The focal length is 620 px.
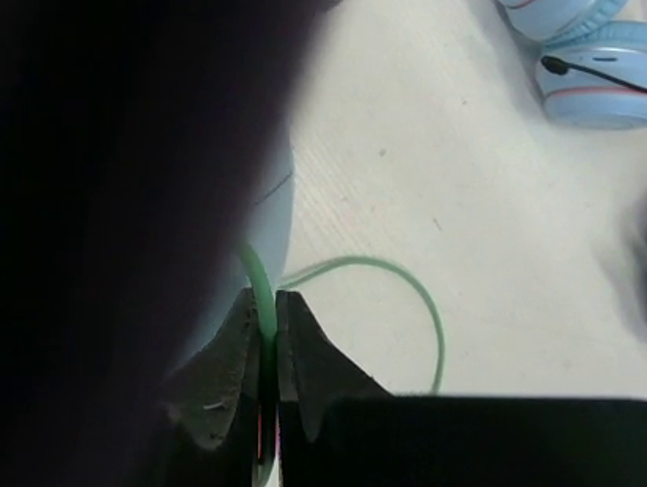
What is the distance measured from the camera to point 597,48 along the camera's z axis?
0.35 metres

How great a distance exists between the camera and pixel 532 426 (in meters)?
0.04

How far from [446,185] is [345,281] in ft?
0.30

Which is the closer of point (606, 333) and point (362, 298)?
point (362, 298)

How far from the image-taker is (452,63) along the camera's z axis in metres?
0.40

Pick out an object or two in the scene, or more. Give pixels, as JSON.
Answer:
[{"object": "blurred dark purple arm cable", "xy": [139, 106]}, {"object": "thin pale-green cable", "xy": [438, 325]}]

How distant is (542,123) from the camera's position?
0.42m

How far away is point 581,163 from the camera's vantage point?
1.438ft

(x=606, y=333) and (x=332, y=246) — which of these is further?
(x=606, y=333)

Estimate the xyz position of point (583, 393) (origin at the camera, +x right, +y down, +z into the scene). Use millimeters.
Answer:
(190, 109, 477)

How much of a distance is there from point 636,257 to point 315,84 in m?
0.27

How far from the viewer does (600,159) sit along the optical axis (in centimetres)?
44.2

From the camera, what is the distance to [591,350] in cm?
47.2

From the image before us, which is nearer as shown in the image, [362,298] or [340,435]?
[340,435]

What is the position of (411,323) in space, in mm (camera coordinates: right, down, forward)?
(58, 53, 427)

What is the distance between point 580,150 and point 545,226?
5.7 cm

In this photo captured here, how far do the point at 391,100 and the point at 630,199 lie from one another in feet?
0.64

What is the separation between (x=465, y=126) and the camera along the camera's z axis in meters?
0.41
